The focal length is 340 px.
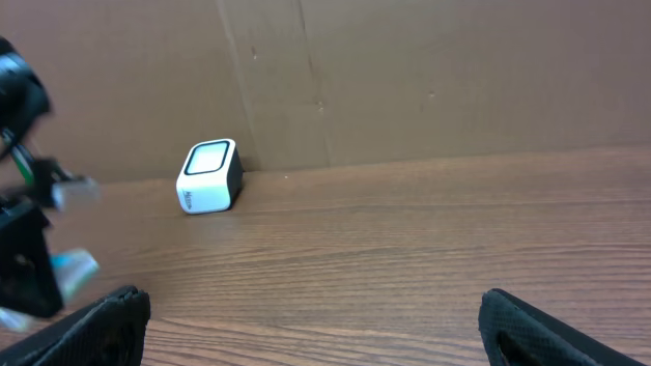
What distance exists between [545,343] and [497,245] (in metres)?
0.342

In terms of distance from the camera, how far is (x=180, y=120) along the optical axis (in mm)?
697

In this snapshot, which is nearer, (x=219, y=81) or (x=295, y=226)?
(x=295, y=226)

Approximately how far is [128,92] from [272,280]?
0.558 m

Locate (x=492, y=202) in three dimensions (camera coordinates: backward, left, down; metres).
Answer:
(-0.455, -0.225, 0.027)

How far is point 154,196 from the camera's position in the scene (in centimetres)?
68.1

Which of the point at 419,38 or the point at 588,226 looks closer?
the point at 588,226

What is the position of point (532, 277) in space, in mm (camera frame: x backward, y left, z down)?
(-329, -202, 92)

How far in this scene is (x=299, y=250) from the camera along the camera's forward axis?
1.416ft

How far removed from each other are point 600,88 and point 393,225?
393 mm

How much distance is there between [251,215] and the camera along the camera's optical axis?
1.764 feet

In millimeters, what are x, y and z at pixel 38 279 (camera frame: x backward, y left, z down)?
(-287, 250, 84)

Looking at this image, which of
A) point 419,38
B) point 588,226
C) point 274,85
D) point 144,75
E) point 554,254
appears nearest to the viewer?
point 554,254

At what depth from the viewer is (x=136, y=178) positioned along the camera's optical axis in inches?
31.59

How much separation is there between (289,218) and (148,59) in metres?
0.438

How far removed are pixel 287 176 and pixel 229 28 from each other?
0.937ft

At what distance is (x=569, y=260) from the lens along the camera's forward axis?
13.33 inches

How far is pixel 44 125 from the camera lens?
79.3 cm

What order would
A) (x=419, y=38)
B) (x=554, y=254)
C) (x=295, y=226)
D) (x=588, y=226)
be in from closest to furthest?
(x=554, y=254), (x=588, y=226), (x=295, y=226), (x=419, y=38)

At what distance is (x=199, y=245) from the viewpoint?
0.482 metres

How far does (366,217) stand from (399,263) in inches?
4.33

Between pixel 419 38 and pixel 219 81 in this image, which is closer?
pixel 419 38

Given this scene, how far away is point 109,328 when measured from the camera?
74 mm
